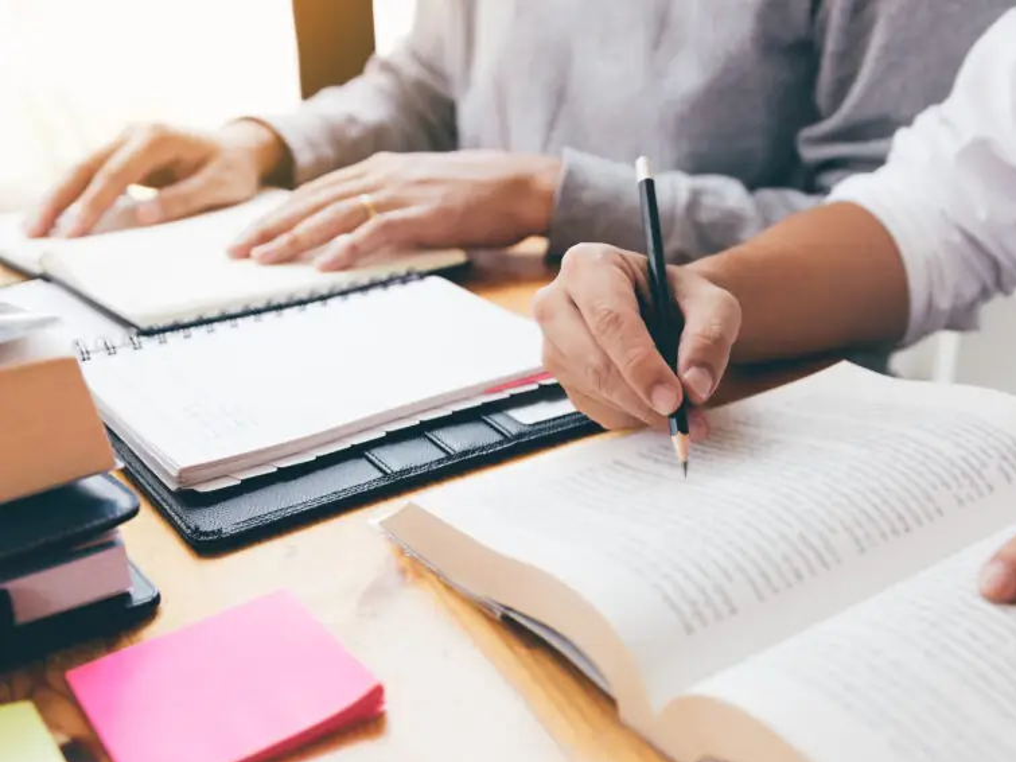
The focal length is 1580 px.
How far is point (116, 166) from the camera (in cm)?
107.6
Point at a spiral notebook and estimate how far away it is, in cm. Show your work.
Position in the image: (306, 378)
Endpoints: (104, 415), (540, 334)
Size in pixels = √((540 - 104)² + (415 - 334)²) = 443 px
Actual size ≈ 22.0 cm
Distance from the camera = focal length × actual size / size in pixels = 1580 × 22.0 / 443 = 78.5 cm
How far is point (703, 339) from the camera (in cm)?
71.9
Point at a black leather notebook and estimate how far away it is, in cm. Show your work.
Position in the image: (350, 477)
Endpoints: (168, 517), (588, 420)
Size in pixels = √((588 - 168)² + (517 - 420)²) = 431 px
Actual size ≈ 19.5 cm
Distance from the camera = focal length × actual size / size in pixels = 1580 × 19.5 / 431 = 71.5 cm
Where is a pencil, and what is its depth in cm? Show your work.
Position in the image: (661, 307)
Endpoints: (642, 156), (685, 477)
Size in pixels = √((685 - 642)² + (477 - 156)²) = 324 px
Actual size ≈ 15.2 cm
Distance from the camera = focal length × actual size / size in pixels = 1580 × 15.2 / 324 = 74.1 cm
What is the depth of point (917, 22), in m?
0.972
